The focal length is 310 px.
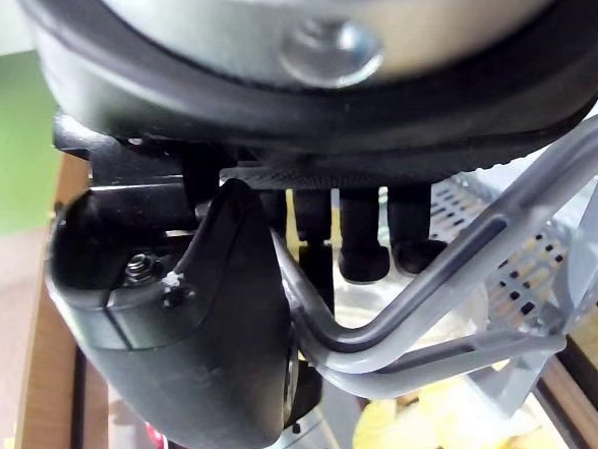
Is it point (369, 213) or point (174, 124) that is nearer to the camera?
point (174, 124)

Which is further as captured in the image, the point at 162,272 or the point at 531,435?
the point at 531,435

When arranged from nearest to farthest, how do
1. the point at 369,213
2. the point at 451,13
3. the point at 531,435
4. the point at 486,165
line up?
the point at 451,13 < the point at 486,165 < the point at 369,213 < the point at 531,435

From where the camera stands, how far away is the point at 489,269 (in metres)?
0.08

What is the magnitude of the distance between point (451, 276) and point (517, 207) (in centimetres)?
2.4

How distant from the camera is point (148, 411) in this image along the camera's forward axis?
60 millimetres

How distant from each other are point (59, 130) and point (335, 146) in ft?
0.18

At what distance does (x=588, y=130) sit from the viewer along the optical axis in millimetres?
78

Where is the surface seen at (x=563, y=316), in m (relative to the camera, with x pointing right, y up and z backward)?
(0.130, -0.045, -0.148)

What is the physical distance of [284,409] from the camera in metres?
0.09

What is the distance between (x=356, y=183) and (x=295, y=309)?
43mm

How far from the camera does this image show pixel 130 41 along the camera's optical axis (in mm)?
42

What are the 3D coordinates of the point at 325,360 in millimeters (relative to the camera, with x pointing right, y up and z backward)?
(8, -40, -89)

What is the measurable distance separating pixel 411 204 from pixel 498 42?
86 millimetres

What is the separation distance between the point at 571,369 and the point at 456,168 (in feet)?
1.31

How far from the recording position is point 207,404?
0.200ft

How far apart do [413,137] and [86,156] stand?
2.47 inches

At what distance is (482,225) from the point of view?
0.08 m

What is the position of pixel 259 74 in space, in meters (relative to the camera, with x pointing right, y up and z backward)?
(-0.006, 0.021, -0.044)

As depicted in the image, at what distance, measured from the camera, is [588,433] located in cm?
29.1

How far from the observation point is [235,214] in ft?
0.21

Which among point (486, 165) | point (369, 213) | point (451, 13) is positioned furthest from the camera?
point (369, 213)

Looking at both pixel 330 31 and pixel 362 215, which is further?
pixel 362 215
